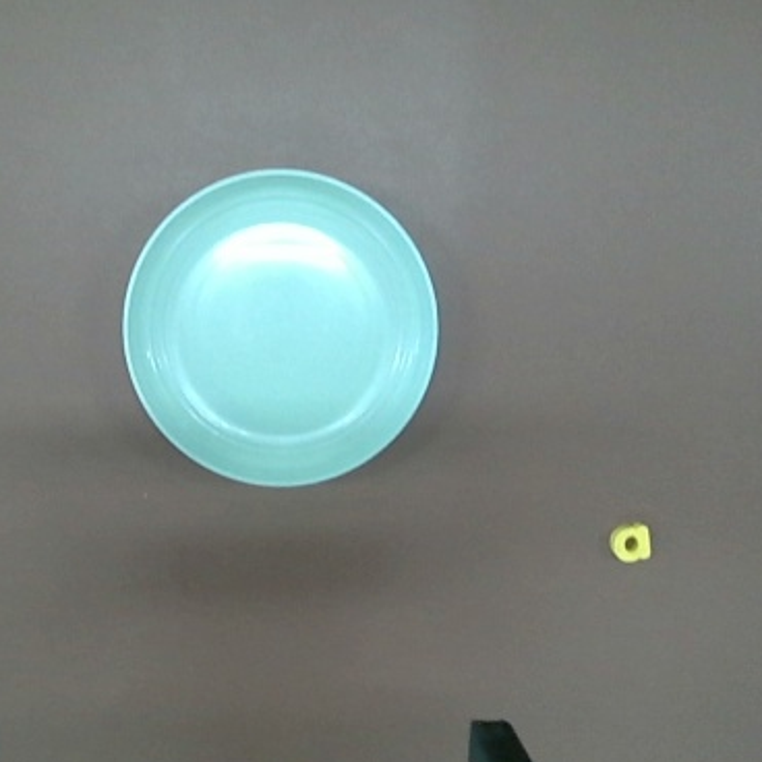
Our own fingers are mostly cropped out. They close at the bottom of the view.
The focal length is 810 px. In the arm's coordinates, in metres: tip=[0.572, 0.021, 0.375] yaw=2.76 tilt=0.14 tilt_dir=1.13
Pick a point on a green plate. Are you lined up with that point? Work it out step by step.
Green plate: at (282, 301)
Spot straight below the gripper: (274, 404)
Error right in the picture ~ 0.007 m
Error up in the picture ~ 0.066 m
Picture right, in the arm's axes = (cos(yaw), sin(yaw)) = (cos(2.76), sin(2.76)) = (-0.928, 0.372)
Picture up, in the arm's axes = (-sin(yaw), cos(yaw)) = (-0.372, -0.928)
Move = error right * picture right + error up * picture up = 0.007 * (-0.928, 0.372) + 0.066 * (-0.372, -0.928) = (-0.031, -0.059) m
Target = tip + move = (0.572, 0.021) + (-0.031, -0.059) = (0.541, -0.038) m
Distance to move = sqrt((-0.031)**2 + (-0.059)**2) = 0.067 m
Lined up (within 0.02 m)? 0.067 >= 0.02, so no
